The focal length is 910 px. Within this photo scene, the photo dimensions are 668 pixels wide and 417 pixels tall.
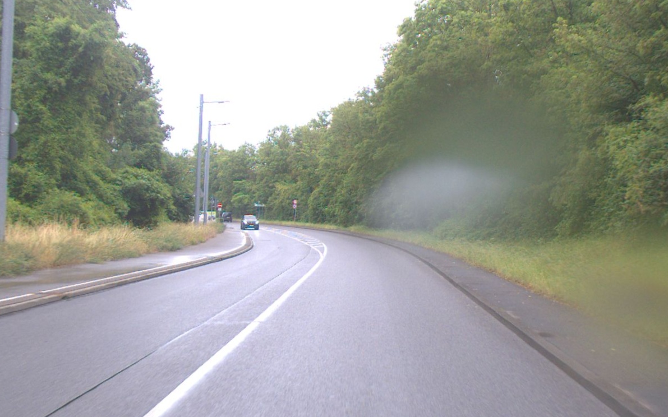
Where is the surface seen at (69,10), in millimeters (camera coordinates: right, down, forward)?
(-11674, -8336, 40827)

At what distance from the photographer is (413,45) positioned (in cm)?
6031

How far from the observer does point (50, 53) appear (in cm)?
3978

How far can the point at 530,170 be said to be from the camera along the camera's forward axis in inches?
1375

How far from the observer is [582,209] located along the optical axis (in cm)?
3095

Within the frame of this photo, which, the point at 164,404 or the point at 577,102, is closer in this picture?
the point at 164,404

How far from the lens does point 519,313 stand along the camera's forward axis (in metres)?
14.0

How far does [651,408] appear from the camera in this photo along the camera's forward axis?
6.89 metres

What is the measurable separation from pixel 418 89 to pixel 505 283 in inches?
1493

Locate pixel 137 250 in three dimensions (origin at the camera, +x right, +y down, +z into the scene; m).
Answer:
(-7.12, 1.47, 33.27)

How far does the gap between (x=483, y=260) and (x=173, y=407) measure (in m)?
20.1

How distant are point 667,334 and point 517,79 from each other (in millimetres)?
31090

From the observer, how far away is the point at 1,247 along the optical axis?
2105 cm

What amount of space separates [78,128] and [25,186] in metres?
3.94

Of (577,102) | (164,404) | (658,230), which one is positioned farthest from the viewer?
(577,102)

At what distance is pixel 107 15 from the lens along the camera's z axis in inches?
1870

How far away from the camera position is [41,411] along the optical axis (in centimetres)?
736

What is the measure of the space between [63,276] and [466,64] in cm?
3148

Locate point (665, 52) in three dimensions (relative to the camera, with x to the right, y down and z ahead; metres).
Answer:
(10.19, -4.56, 27.40)

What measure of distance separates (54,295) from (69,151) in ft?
80.5

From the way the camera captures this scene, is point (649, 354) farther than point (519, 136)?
No

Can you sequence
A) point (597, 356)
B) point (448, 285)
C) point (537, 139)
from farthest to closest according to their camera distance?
point (537, 139) > point (448, 285) > point (597, 356)

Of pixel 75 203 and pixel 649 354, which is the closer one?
pixel 649 354
